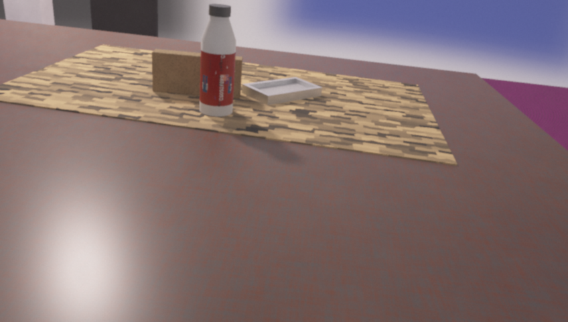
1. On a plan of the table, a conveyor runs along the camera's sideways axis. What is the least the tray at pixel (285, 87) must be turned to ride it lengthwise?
41 degrees
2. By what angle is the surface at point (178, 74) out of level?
90 degrees
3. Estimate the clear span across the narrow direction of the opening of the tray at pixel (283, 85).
5.4 cm
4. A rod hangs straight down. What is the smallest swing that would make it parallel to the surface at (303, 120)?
90 degrees
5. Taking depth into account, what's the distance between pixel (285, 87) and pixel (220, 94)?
18.4 cm
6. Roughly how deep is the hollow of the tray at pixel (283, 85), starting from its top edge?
0.8 cm
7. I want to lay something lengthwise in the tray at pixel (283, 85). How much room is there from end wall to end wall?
10.6 cm
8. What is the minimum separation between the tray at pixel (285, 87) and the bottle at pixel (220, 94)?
6.4 cm
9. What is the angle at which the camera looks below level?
25 degrees
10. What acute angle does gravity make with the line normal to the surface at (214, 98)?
90 degrees
